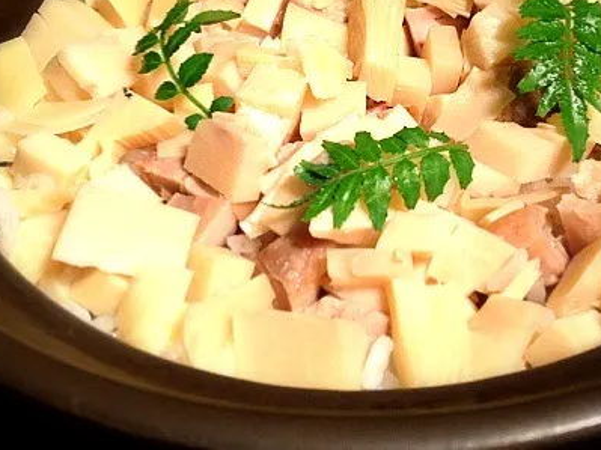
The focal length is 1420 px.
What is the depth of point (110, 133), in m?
0.323
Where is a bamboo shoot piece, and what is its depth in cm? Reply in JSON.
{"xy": [289, 351], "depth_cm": 27.8}
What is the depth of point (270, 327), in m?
0.281
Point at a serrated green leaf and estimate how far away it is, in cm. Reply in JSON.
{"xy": [565, 57], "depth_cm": 32.2}
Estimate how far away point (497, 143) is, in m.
0.318
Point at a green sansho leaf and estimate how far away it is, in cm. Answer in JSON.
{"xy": [381, 173], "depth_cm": 29.8}
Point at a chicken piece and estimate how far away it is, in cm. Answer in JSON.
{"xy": [600, 223], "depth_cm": 30.3}
